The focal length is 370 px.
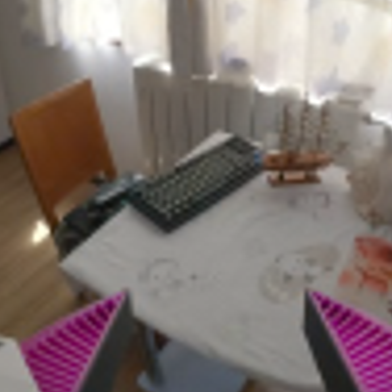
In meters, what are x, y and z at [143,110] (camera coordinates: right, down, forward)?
(-0.210, -0.336, 1.416)

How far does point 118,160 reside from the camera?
184.8 cm

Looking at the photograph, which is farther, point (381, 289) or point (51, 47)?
point (51, 47)

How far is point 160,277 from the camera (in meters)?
0.660

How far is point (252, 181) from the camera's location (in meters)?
0.881

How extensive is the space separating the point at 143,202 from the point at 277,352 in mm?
411

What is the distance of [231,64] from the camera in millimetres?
1146

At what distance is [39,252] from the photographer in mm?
1677

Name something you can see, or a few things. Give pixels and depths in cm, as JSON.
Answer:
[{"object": "black keyboard", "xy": [194, 181], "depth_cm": 82.4}]

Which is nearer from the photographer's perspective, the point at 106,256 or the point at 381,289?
the point at 381,289

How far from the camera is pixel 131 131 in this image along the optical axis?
1668 millimetres

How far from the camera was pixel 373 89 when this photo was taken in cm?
93.5

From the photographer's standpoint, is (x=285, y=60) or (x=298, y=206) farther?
(x=285, y=60)

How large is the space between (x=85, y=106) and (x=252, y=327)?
0.922m

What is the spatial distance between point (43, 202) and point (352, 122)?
101.4cm

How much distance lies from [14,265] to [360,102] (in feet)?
5.380

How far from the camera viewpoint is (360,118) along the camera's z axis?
3.184ft

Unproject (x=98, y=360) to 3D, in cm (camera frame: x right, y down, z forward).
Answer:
(-3.2, 5.4, 10.6)
